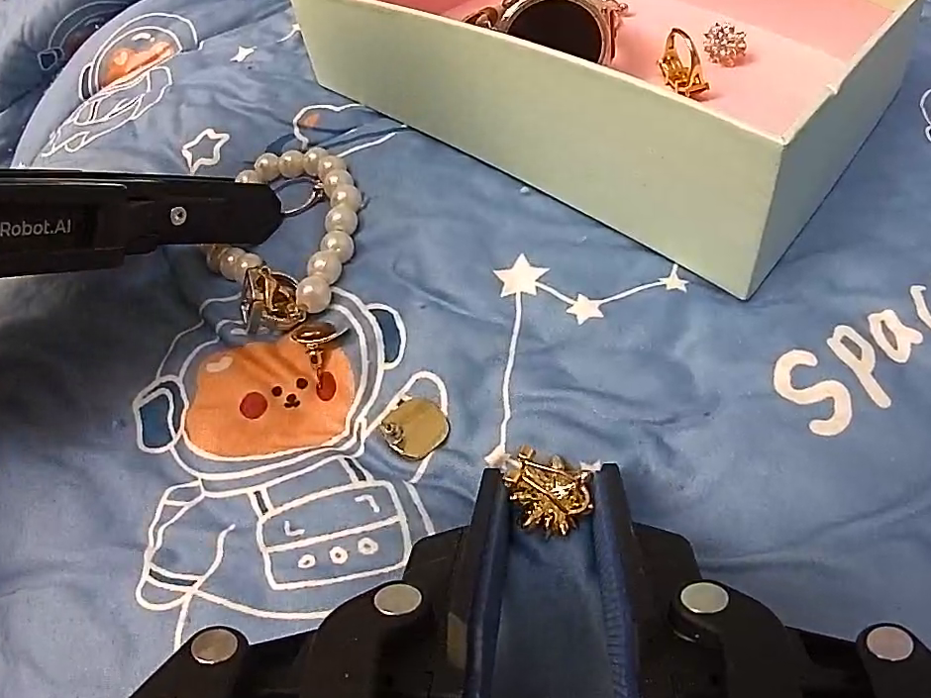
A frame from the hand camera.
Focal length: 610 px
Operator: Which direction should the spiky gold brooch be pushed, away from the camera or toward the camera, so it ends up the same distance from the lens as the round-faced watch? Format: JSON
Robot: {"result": "away from the camera"}
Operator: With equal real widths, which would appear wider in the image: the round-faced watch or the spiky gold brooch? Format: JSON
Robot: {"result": "the spiky gold brooch"}
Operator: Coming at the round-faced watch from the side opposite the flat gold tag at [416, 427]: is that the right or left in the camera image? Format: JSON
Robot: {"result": "right"}
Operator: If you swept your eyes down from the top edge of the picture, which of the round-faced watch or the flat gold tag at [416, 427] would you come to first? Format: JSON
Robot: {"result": "the round-faced watch"}
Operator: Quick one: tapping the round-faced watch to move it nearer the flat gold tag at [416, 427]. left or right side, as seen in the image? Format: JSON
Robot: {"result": "right"}
